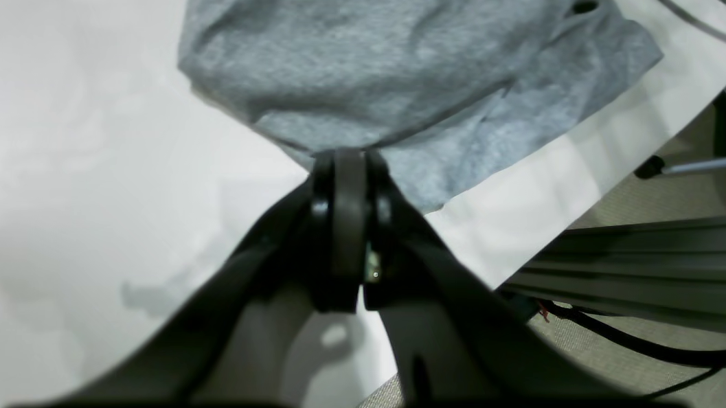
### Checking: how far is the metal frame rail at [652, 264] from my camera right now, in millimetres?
approximately 337 mm

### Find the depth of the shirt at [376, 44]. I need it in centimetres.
approximately 27.0 cm

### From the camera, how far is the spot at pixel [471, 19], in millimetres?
approximately 287 mm

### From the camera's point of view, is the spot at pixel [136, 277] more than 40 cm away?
no

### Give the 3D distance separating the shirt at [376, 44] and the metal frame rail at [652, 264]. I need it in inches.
approximately 11.9 in

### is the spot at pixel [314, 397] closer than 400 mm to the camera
yes

